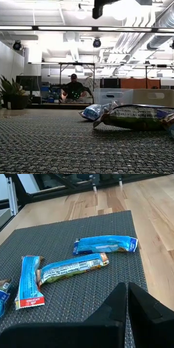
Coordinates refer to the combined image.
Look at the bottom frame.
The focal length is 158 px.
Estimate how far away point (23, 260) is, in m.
0.302
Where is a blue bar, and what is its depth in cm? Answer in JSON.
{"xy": [105, 244], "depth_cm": 29.8}
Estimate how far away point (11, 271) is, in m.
0.323
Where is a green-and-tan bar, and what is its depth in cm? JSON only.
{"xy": [72, 268], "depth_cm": 26.9}
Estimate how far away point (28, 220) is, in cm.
53.2
